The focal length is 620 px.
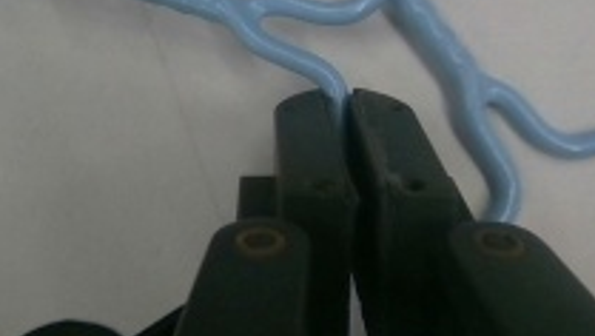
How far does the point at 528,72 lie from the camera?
0.113 metres

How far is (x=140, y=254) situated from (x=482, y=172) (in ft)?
0.208

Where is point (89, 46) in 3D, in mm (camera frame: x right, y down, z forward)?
(-39, -23, 114)

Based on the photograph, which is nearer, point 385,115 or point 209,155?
point 385,115

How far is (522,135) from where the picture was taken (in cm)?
11.3

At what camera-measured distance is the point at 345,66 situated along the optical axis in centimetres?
11.4

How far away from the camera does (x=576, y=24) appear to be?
11.3 cm

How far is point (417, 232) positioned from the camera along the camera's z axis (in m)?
0.074

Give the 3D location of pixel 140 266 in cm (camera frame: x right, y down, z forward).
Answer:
(-2.8, 1.8, 11.3)

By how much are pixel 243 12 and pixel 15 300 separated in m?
0.067

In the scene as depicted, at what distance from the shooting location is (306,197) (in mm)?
74

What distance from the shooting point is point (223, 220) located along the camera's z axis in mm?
113

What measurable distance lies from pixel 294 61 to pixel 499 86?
1.47 inches

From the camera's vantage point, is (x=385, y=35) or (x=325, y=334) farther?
(x=385, y=35)

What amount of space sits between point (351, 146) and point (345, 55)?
0.096 ft

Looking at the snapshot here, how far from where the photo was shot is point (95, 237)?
114mm
